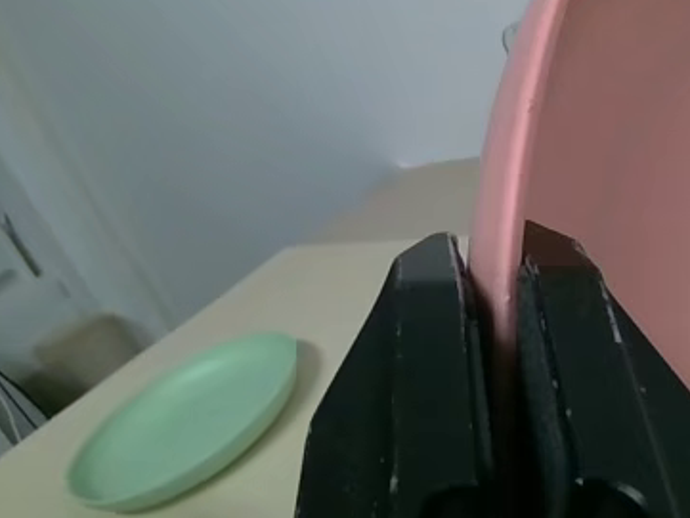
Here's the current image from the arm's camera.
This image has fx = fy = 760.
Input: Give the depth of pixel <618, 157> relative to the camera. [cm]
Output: Around 11.9 cm.
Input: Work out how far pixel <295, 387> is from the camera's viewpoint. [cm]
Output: Maybe 59.1 cm.
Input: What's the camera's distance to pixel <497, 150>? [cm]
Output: The depth is 8.2 cm.
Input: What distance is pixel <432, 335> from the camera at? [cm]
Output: 6.9 cm.
